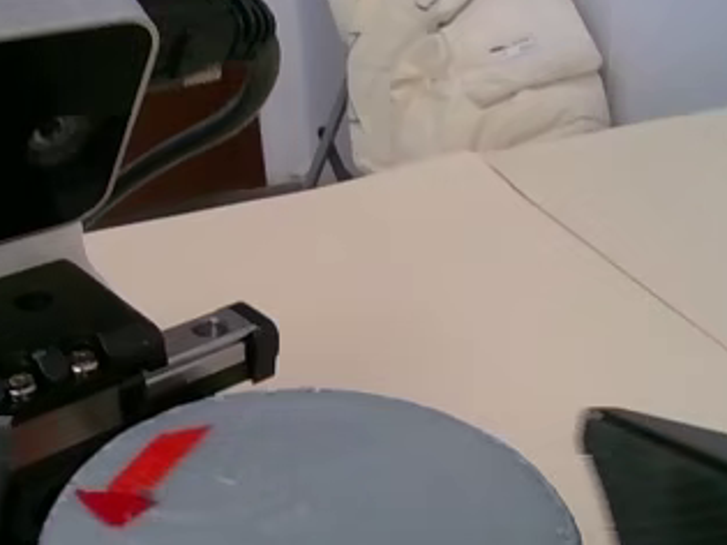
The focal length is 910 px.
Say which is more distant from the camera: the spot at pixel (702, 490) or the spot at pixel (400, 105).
The spot at pixel (400, 105)

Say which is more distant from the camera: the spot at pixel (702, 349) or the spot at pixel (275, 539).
The spot at pixel (702, 349)

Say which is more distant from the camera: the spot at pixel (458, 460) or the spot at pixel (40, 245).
The spot at pixel (40, 245)

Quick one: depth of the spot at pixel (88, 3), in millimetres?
Around 108 mm

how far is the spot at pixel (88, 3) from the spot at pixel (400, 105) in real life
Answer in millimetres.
Around 1071 mm

